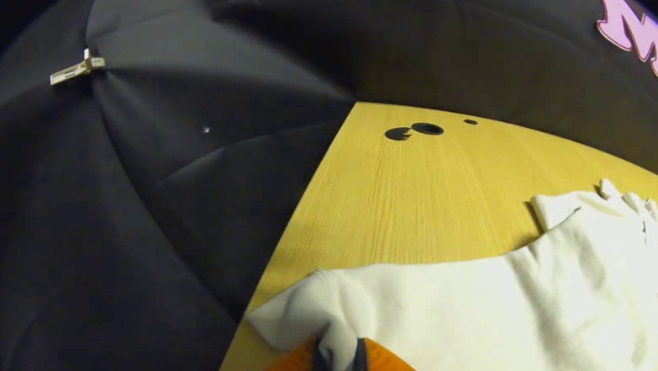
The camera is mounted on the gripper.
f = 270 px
the depth at the point at (400, 278)? (Unit: cm) No need to be exact. Don't use digits. Sixteen centimetres.
the depth at the point at (132, 279)? (Unit: cm) No need to be exact. Don't use digits. Thirty-five centimetres.
the depth at the point at (370, 239)? (Unit: cm) No need to be exact. Don't use digits. Twenty-two centimetres.
the depth at the point at (234, 288)? (Unit: cm) No need to be exact. Don't use digits. Fifty-six centimetres.
the depth at the point at (179, 218)? (Unit: cm) No need to be exact. Don't use digits. Forty-seven centimetres.
the depth at the point at (543, 282)? (Unit: cm) No need to be exact. Don't use digits. Fourteen centimetres.
